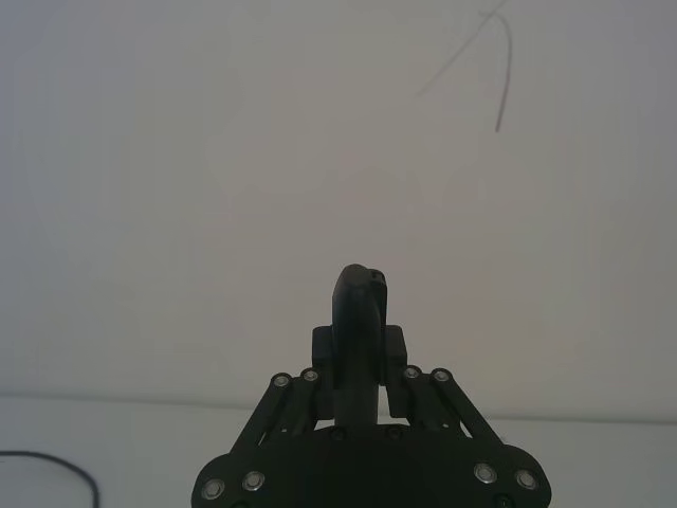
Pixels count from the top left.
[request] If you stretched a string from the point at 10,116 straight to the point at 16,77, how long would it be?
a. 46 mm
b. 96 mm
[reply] a. 46 mm
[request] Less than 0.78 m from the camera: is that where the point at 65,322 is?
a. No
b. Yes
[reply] b. Yes
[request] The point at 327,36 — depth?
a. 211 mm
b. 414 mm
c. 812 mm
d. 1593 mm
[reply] b. 414 mm
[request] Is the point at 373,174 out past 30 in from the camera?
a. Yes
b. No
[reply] b. No
